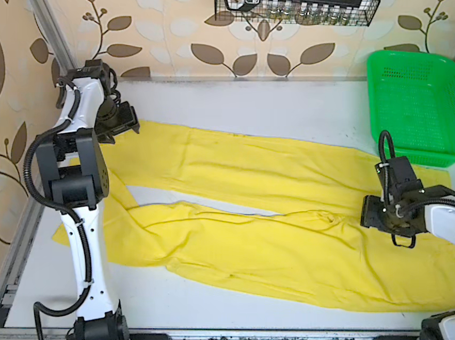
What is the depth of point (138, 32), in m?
1.129
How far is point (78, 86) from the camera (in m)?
0.754
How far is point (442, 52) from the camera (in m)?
1.176
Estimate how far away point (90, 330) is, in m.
0.657
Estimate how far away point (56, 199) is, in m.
0.638
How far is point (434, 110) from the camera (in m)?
1.150
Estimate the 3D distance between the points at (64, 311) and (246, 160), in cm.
53.7
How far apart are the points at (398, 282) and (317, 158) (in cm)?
34.8
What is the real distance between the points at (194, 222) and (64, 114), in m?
0.394
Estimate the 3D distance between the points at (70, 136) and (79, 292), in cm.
26.1
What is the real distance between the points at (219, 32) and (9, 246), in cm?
76.7
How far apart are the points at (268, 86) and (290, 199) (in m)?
0.403
